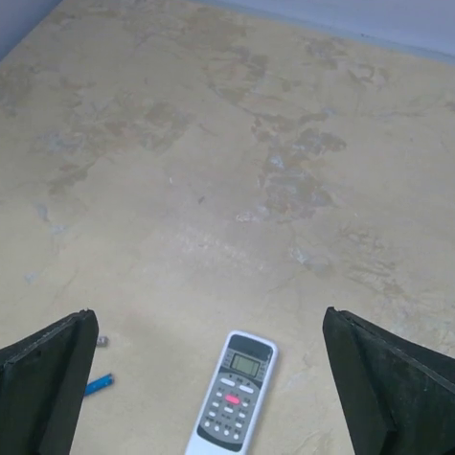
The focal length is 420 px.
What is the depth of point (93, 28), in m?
0.720
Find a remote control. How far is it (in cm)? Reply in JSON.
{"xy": [234, 398], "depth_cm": 39.8}
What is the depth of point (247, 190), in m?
0.521
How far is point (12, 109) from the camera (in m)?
0.657
